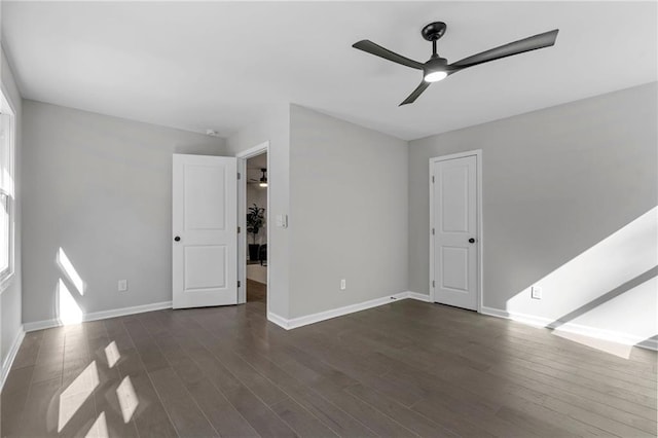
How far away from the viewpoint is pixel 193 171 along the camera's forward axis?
14.2 ft

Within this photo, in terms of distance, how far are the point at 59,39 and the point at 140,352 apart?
8.43 ft

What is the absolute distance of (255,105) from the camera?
361 cm

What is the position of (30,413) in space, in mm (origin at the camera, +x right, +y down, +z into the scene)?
(-1836, 1198, 1949)

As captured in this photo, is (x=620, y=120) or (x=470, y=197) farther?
(x=470, y=197)

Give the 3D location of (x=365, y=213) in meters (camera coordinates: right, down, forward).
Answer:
(0.50, -0.08, 4.38)

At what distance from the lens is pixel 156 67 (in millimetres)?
2701

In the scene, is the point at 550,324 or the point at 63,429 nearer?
the point at 63,429

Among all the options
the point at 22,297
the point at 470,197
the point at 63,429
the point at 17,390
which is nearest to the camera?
the point at 63,429

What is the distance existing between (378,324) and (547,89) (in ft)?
9.88

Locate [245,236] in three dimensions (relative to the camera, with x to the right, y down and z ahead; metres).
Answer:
(-1.24, 0.27, 4.68)

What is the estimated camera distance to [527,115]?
3.78 metres

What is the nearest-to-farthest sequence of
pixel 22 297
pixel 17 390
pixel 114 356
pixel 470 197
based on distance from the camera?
pixel 17 390, pixel 114 356, pixel 22 297, pixel 470 197

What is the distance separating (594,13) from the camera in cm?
202

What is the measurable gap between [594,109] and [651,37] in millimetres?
1166

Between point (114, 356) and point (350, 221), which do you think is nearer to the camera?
point (114, 356)

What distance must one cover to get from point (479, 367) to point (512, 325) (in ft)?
4.52

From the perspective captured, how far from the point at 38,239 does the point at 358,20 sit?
3955mm

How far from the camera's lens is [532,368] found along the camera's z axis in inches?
102

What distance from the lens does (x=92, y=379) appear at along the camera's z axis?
235 centimetres

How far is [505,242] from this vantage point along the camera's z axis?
155 inches

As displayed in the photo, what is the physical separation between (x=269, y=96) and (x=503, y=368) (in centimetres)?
332

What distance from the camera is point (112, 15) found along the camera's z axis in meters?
2.05
